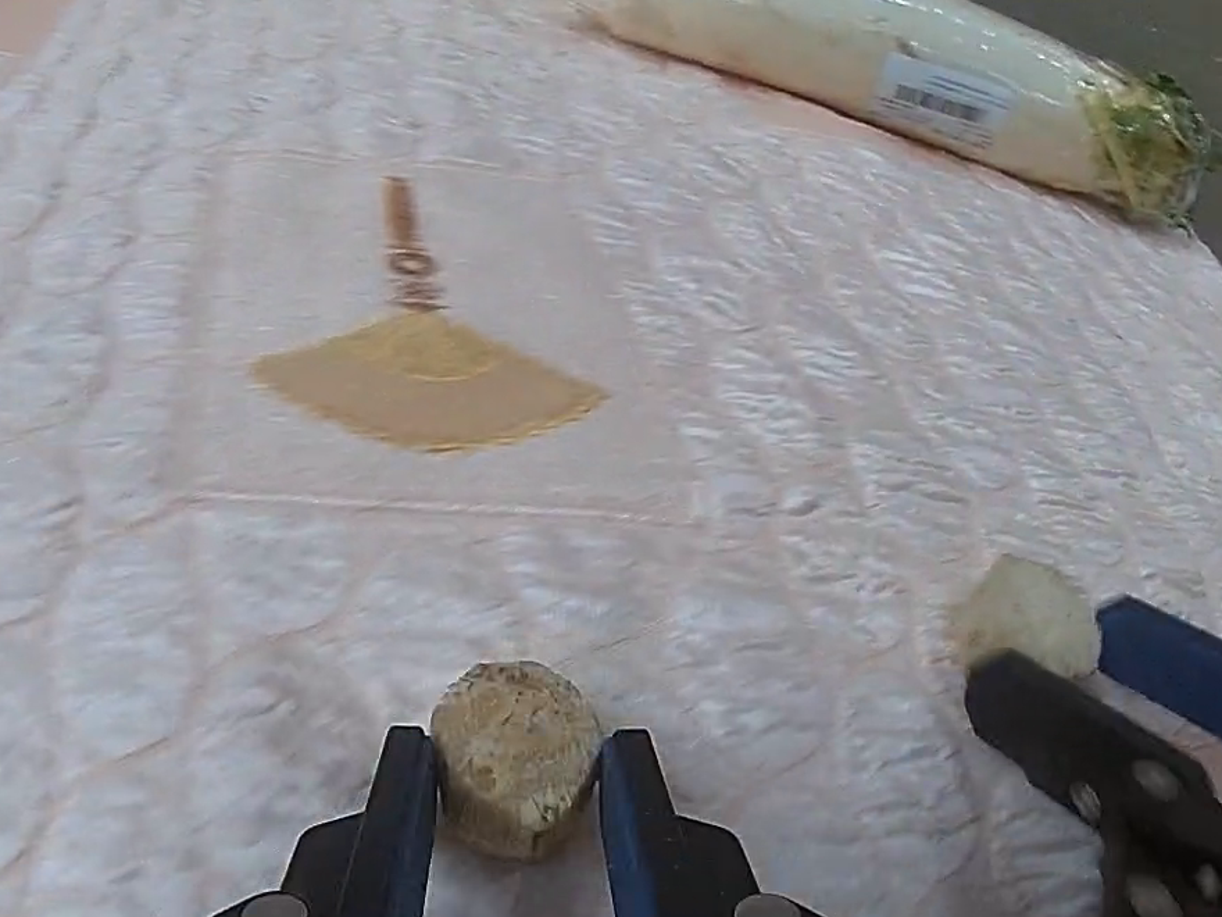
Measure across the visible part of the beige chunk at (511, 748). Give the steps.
Actual size ≈ 2.9 cm
Endpoints: (492, 854), (527, 662)
Size in the image = √((527 − 492)² + (854 − 662)²) = 195 px
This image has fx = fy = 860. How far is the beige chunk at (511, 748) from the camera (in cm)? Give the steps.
Distance from the camera = focal length × actual size ÷ size in the image = 860 × 2.9 ÷ 195 = 12.8 cm
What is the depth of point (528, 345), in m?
0.193
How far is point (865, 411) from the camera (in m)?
0.199
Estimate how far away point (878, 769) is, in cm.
14.4
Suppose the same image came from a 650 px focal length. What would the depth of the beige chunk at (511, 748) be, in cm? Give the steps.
Distance from the camera = focal length × actual size ÷ size in the image = 650 × 2.9 ÷ 195 = 9.7 cm
